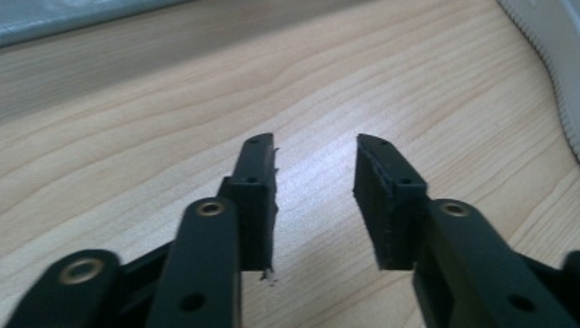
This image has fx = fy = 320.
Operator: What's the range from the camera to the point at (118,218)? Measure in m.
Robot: 0.125 m
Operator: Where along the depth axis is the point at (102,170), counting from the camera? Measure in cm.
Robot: 13.3 cm
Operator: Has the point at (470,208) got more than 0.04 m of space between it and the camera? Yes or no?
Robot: Yes
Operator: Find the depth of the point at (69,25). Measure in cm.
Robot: 16.4 cm
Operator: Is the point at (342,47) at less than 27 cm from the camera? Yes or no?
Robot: Yes
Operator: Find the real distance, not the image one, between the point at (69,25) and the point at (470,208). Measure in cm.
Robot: 20.0 cm
